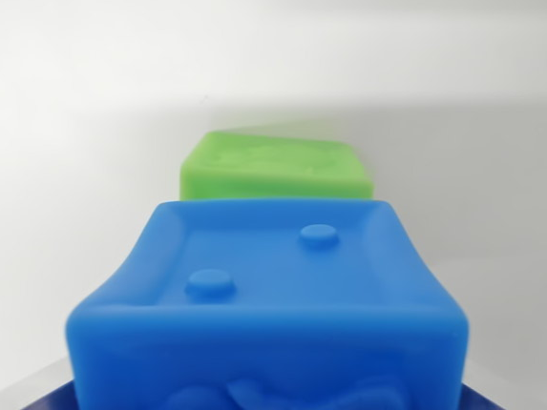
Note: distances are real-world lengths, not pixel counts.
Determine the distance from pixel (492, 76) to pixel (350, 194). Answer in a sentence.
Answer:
The direct distance between pixel (492, 76) and pixel (350, 194) works out to 8.1 cm.
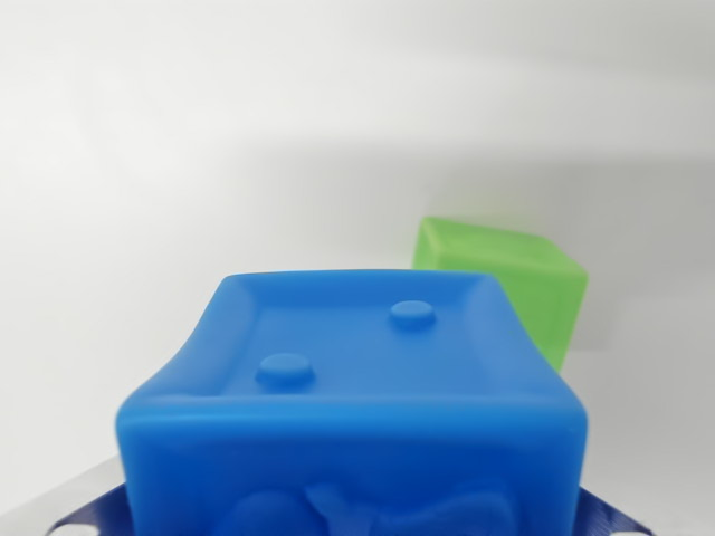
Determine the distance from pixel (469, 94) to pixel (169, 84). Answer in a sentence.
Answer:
The direct distance between pixel (469, 94) and pixel (169, 84) works out to 12.0 cm.
